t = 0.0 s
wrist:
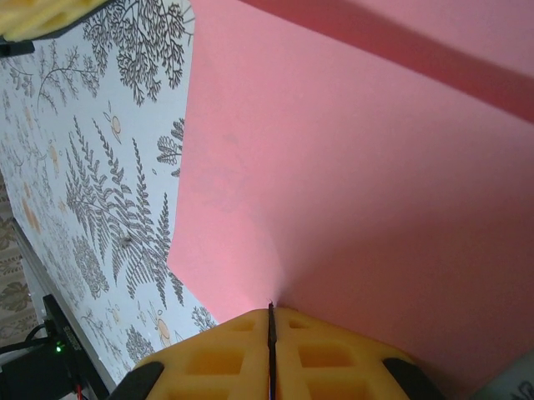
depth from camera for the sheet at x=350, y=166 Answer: Around 6.4 centimetres.
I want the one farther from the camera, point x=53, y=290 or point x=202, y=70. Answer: Point x=53, y=290.
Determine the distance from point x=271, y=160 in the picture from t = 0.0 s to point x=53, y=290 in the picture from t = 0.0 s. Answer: Around 45.6 centimetres.
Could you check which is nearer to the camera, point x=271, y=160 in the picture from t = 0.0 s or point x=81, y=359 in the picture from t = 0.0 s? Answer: Point x=271, y=160 in the picture from t = 0.0 s.
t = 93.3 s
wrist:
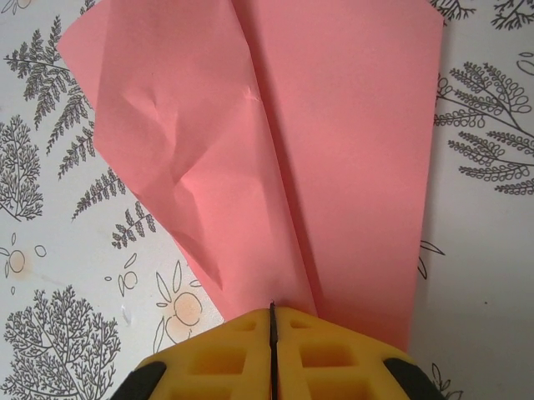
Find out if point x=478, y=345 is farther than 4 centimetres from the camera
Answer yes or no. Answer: Yes.
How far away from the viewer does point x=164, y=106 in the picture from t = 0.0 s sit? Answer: Around 10.8 centimetres.
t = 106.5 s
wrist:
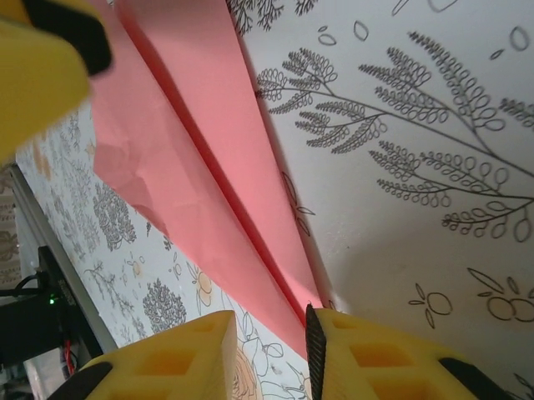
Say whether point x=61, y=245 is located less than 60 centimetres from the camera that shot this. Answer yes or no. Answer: Yes.
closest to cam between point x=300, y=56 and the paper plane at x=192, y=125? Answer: Point x=300, y=56.
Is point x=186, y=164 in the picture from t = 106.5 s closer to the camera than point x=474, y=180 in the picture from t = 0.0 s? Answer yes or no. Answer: No.
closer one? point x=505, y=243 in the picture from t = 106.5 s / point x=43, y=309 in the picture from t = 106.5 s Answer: Point x=505, y=243 in the picture from t = 106.5 s.
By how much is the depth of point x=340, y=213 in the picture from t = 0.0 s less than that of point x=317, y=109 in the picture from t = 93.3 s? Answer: 2.7 centimetres.
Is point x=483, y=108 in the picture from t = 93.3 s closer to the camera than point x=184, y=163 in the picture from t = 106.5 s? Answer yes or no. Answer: Yes.
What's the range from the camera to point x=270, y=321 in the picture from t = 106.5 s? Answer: Around 12.3 centimetres.
